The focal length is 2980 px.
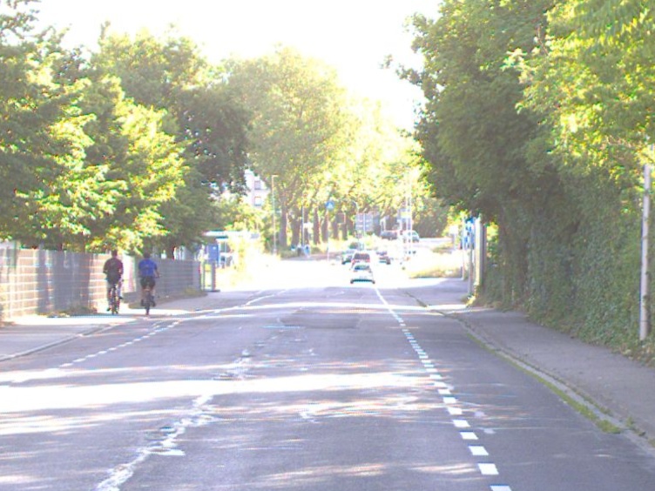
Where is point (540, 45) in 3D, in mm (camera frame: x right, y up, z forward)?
(3508, 3271, 49112)

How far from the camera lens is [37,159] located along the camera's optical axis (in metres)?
64.5

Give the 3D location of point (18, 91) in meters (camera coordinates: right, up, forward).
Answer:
(-6.47, 3.20, 62.86)

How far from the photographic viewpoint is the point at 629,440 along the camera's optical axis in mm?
23005

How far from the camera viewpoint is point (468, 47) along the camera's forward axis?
55.3 metres

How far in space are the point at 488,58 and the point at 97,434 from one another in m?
32.8

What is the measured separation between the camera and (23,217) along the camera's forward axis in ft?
228

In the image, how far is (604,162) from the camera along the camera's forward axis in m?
52.9

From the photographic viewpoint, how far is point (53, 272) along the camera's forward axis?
71.5 m

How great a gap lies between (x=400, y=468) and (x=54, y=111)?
44990 mm

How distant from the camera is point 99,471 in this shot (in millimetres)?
19293

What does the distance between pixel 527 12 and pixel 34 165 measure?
13204 mm

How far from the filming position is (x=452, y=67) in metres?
58.9

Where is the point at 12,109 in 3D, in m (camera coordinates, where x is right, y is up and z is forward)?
(-6.56, 2.83, 62.49)

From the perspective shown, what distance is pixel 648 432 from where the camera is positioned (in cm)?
2377

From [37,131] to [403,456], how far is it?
43.1 metres
